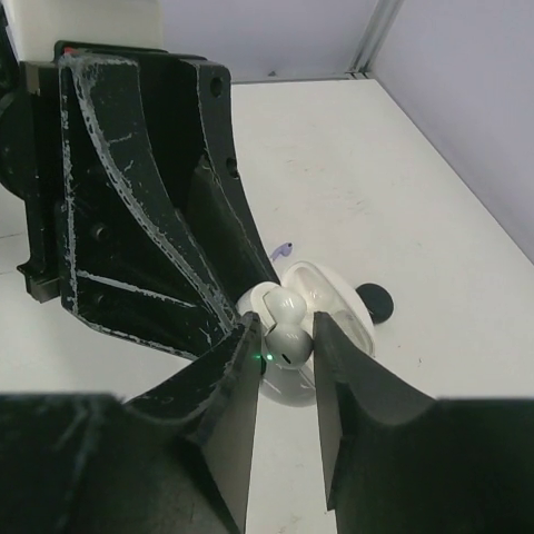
measured depth of the purple earbud located at x=282, y=250 - 50.1 centimeters
